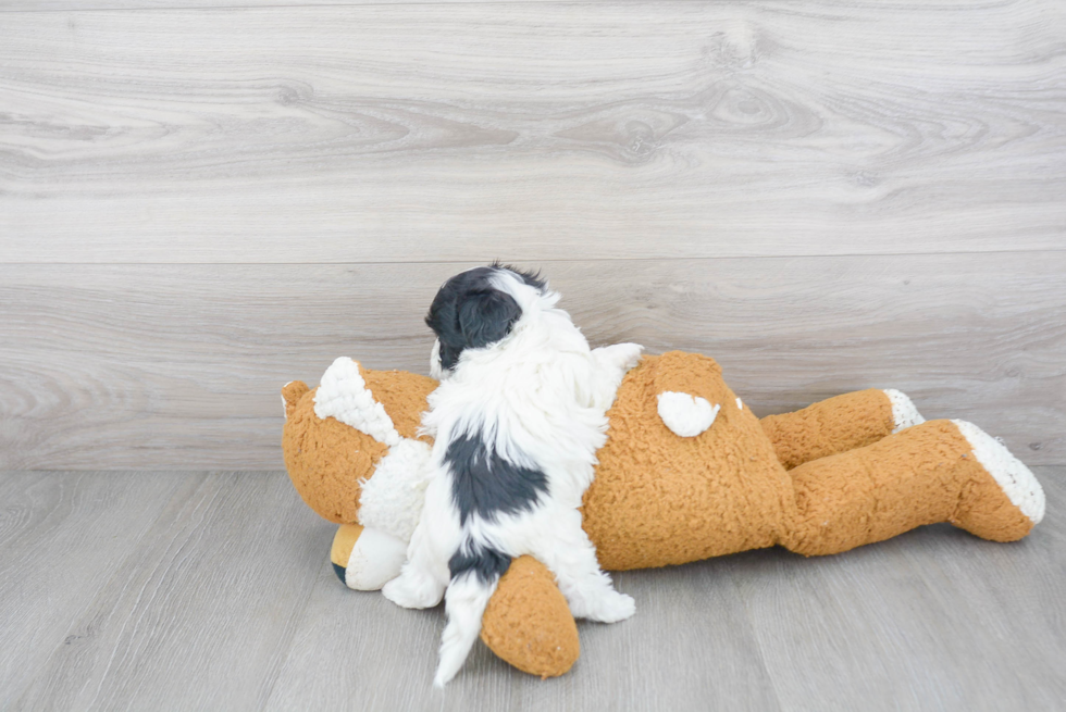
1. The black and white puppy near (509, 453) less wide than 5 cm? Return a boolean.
false
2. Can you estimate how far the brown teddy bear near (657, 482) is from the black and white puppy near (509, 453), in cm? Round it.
13 cm
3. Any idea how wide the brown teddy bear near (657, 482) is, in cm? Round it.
26 cm
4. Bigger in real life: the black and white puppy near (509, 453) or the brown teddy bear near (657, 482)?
the brown teddy bear
